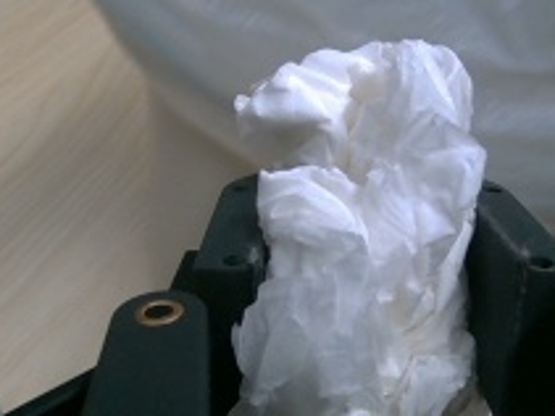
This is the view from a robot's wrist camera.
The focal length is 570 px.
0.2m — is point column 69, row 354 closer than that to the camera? Nope
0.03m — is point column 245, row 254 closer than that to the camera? Nope
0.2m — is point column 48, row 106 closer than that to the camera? Nope
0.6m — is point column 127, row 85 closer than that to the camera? Yep
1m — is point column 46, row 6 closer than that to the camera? Yep
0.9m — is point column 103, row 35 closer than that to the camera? Yep
